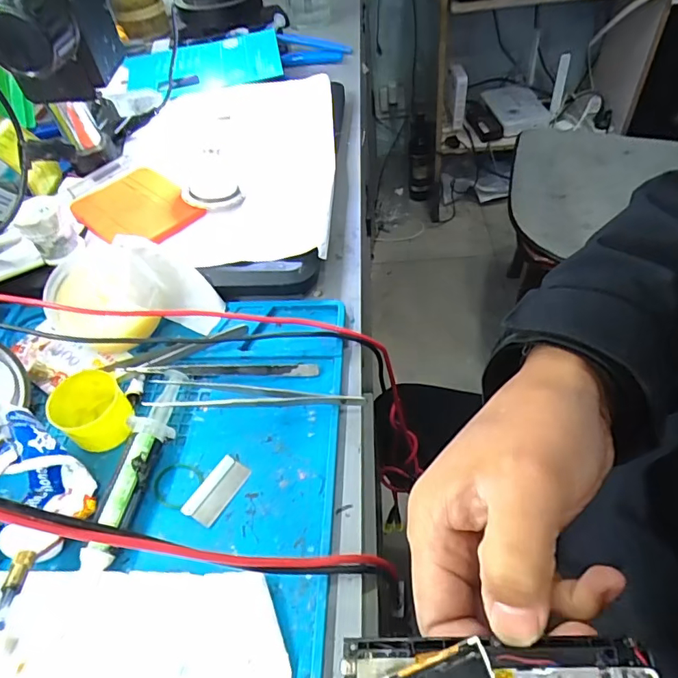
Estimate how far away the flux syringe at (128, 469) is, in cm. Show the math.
Endpoints: (175, 384), (89, 572)
True size ≈ 12.0 cm
Size in pixels = √((175 - 89)² + (572 - 384)²) = 207 px
Focal length ≈ 490 px
Distance from the camera = focal length · true size / size in pixels = 490 · 12.0 / 207 = 28.4 cm
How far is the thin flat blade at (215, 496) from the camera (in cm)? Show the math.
Endpoints: (241, 462), (194, 519)
True size ≈ 4.2 cm
Size in pixels = √((241 - 194)² + (519 - 462)²) = 74 px
Distance from the camera = focal length · true size / size in pixels = 490 · 4.2 / 74 = 27.8 cm
